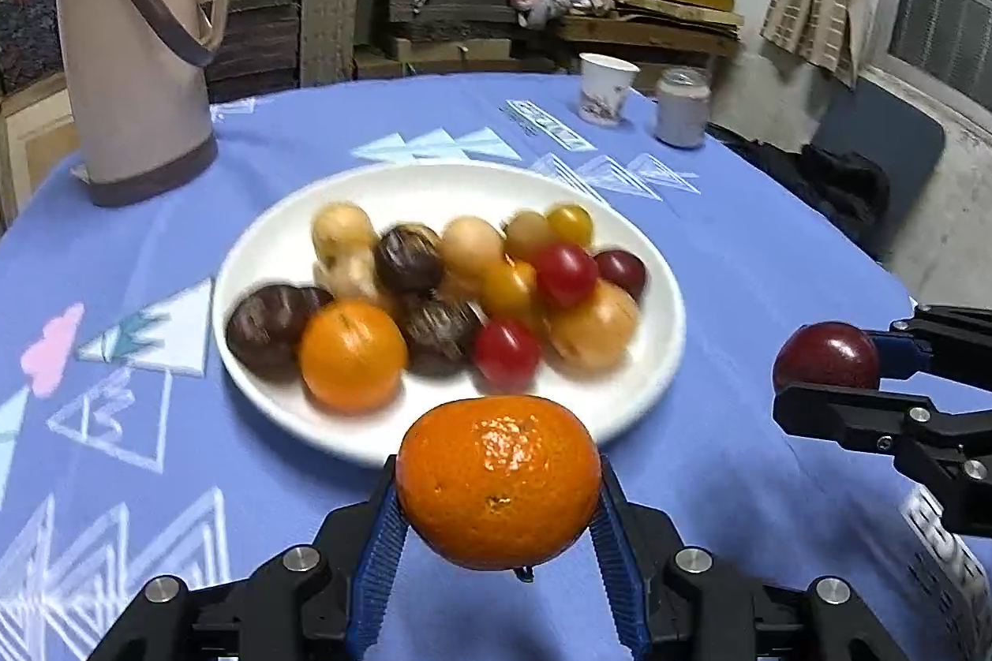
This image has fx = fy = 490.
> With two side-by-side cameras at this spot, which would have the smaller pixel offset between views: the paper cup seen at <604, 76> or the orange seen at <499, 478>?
the paper cup
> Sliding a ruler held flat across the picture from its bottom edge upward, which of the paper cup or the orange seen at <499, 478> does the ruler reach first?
the orange
